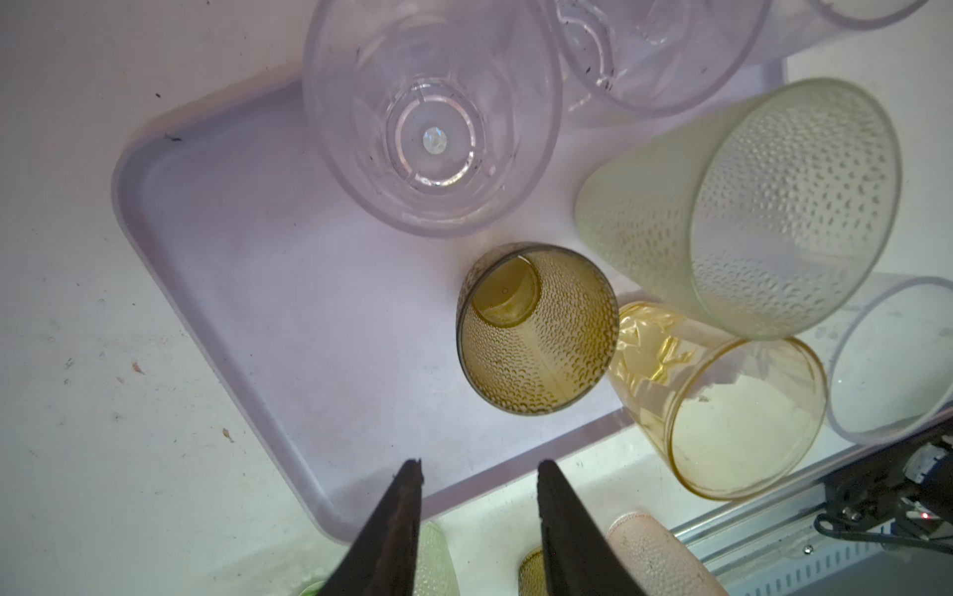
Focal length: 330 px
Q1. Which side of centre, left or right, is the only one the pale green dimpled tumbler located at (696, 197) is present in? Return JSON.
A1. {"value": "right"}

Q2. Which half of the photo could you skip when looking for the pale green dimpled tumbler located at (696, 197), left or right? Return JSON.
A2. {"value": "left"}

